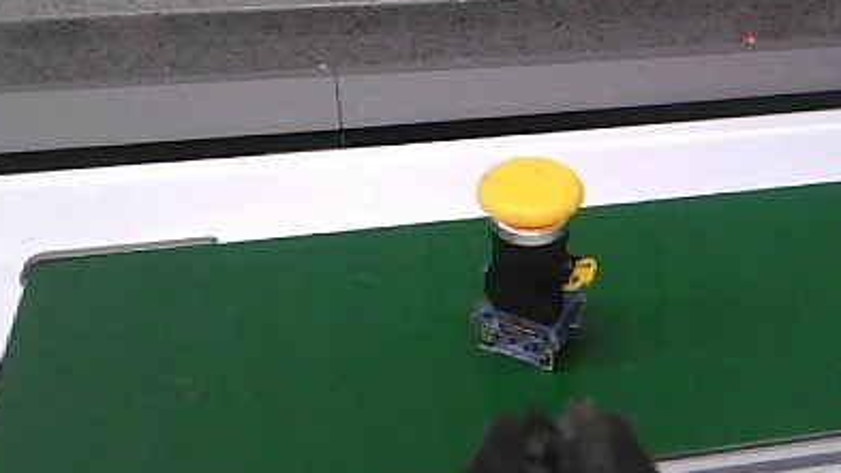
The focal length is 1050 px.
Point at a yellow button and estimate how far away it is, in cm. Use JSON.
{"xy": [531, 193], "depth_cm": 36.9}
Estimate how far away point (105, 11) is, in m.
0.561
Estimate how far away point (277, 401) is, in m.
0.384
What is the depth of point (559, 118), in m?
0.668
